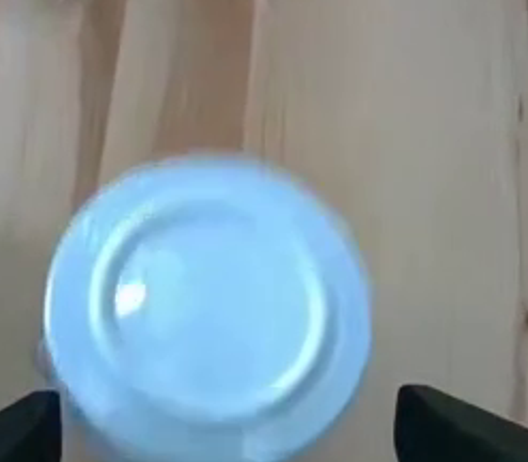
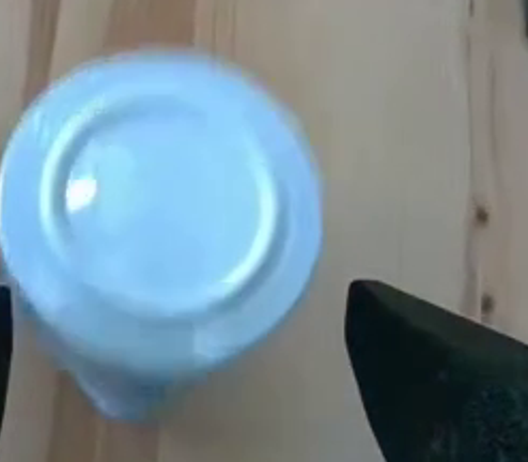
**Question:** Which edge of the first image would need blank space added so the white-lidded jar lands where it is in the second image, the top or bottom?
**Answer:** bottom

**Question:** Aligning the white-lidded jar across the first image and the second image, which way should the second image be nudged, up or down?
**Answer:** down

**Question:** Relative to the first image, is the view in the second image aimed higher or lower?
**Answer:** lower

